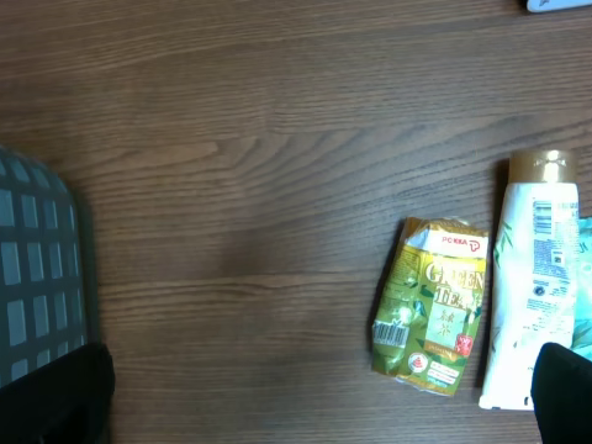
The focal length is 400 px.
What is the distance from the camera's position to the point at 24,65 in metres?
0.394

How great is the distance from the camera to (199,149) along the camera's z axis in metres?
0.371

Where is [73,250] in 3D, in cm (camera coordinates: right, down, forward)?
(-17.6, 2.3, 32.4)

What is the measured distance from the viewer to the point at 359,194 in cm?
35.3

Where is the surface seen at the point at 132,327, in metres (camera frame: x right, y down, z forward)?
(-0.147, 0.095, 0.368)

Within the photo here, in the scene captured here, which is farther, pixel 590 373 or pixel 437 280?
pixel 437 280

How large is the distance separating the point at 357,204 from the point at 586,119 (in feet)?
0.704

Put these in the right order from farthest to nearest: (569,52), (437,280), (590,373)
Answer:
(569,52) > (437,280) > (590,373)

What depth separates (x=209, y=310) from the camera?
0.362 meters

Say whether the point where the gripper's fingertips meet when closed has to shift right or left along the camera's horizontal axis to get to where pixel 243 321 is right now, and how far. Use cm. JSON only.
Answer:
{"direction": "left", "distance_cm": 5.0}

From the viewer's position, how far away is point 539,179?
293 millimetres

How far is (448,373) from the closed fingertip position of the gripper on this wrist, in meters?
0.243

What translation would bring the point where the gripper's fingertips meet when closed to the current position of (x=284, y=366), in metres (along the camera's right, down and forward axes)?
(-0.014, 0.093, 0.257)

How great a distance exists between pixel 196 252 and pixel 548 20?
37.7 centimetres

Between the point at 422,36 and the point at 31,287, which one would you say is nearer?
the point at 31,287

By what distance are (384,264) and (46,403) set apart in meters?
0.299

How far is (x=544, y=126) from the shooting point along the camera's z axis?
33.9 cm

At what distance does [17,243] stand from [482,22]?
405 millimetres

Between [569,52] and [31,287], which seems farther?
[569,52]

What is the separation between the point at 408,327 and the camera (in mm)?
312

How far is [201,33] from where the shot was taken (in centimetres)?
37.7

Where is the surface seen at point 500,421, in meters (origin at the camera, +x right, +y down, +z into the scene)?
(0.174, 0.170, 0.330)

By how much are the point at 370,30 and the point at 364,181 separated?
0.139 m

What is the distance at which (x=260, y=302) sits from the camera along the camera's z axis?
0.357 metres

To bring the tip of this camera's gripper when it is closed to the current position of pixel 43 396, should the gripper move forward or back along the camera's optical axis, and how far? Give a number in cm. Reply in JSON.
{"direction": "back", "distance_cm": 2.0}

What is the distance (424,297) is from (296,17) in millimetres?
274

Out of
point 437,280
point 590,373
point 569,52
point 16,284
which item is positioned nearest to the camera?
point 590,373
